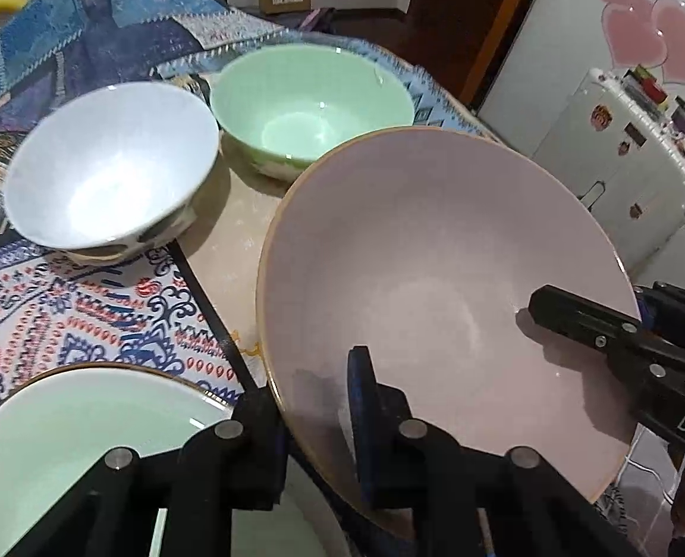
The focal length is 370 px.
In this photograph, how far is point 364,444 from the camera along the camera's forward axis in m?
0.078

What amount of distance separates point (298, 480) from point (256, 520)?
0.025 meters

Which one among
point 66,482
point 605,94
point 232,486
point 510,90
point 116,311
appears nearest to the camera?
point 232,486

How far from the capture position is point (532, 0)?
787mm

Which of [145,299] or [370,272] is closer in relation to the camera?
[370,272]

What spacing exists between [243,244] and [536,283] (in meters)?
0.161

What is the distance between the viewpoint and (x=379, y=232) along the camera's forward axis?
0.480 ft

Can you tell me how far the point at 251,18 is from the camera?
454mm

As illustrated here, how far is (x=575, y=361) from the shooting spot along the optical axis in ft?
0.460

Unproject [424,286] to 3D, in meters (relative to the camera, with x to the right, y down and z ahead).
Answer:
(0.036, 0.004, 0.160)

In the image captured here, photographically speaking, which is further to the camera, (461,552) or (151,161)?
(151,161)

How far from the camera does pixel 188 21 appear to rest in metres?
0.402

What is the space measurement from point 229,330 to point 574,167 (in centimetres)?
79.6

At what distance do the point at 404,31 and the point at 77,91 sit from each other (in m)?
2.101

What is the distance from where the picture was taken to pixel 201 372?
162 mm

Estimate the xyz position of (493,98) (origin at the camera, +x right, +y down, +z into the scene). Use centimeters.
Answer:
(55.7, -64.4, 112.9)

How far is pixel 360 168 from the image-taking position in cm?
13.0

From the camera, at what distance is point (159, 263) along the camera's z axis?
0.627 feet

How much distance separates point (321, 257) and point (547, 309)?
100 millimetres

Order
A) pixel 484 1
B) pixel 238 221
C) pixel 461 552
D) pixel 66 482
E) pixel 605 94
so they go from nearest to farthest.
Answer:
1. pixel 461 552
2. pixel 66 482
3. pixel 238 221
4. pixel 605 94
5. pixel 484 1

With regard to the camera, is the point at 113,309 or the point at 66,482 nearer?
the point at 66,482

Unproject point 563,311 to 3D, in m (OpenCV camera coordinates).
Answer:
(0.093, 0.014, 0.134)

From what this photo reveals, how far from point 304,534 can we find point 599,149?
2.640 feet
